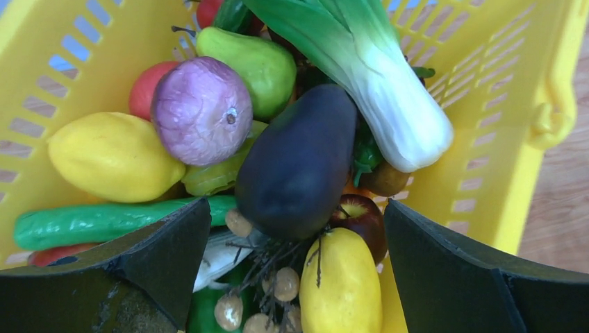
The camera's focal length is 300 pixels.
Does the end effector need a leftward or rightward shift to align with the yellow squash at pixel column 340, row 304?
Answer: right
